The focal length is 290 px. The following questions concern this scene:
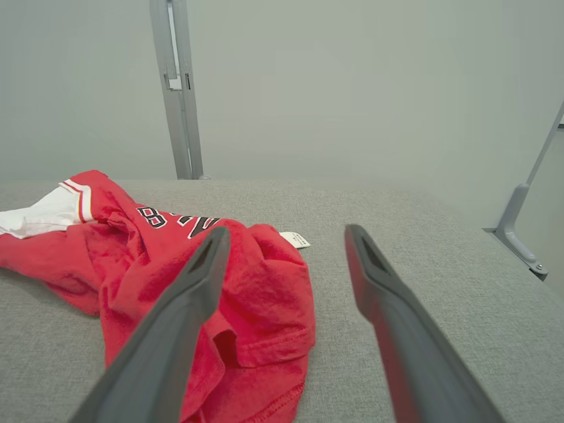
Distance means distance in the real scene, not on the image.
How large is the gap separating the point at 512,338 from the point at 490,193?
0.797 meters

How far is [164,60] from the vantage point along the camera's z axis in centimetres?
64.0

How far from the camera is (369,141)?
780 mm

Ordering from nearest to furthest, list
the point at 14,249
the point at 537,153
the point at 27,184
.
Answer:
the point at 14,249 < the point at 27,184 < the point at 537,153

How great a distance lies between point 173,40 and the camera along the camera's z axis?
0.627 m

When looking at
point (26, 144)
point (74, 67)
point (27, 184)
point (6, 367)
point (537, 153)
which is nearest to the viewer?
point (6, 367)

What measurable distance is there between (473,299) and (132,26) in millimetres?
773

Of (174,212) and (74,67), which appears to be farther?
(74,67)

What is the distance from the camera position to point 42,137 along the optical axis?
0.698 m

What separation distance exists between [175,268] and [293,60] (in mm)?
613

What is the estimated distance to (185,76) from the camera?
0.670m

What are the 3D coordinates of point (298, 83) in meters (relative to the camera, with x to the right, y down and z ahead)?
(0.039, -0.311, 0.695)

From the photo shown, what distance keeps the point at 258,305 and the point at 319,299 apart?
0.075m

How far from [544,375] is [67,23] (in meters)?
0.928

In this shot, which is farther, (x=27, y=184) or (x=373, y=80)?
(x=373, y=80)

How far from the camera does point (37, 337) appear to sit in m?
0.210

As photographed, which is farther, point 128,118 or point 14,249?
point 128,118

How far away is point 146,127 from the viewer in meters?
0.708

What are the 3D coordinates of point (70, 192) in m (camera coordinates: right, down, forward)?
(-0.262, -0.023, 0.345)

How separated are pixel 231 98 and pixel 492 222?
0.903 meters

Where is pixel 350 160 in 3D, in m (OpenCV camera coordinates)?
(0.190, -0.142, 0.804)

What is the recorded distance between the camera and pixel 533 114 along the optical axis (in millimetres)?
765

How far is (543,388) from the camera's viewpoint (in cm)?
21.1
